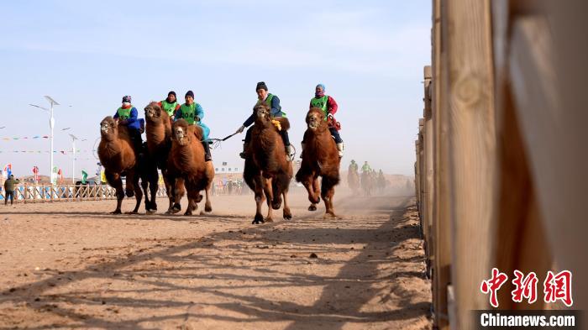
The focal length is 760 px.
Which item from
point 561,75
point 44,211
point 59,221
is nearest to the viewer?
point 561,75

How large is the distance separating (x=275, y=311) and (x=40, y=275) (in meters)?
3.05

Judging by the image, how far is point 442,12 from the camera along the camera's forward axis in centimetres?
220

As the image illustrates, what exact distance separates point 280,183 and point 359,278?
906 cm

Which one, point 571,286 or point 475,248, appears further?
point 475,248

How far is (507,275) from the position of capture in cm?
143

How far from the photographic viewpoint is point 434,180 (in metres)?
3.95

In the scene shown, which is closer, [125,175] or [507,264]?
[507,264]

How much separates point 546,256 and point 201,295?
4911 mm

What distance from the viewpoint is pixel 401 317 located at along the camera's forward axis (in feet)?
16.6

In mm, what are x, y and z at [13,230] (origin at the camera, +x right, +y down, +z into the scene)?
(-5030, 1176, 13578)

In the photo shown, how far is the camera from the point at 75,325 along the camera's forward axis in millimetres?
4902

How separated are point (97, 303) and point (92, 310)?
0.28m

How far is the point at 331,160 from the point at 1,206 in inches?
712

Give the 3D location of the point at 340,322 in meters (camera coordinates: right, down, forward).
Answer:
(0.31, 1.05, 5.07)

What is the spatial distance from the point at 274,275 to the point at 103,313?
89.2 inches

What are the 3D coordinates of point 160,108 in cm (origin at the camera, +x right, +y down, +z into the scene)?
(-330, -140, 1877)

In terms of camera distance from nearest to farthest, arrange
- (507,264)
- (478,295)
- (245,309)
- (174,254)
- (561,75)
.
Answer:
(561,75) < (507,264) < (478,295) < (245,309) < (174,254)

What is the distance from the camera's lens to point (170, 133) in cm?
1916

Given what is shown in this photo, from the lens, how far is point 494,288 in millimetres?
1578

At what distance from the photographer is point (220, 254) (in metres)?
9.04

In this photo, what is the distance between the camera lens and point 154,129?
18672mm

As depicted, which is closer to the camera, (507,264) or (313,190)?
(507,264)
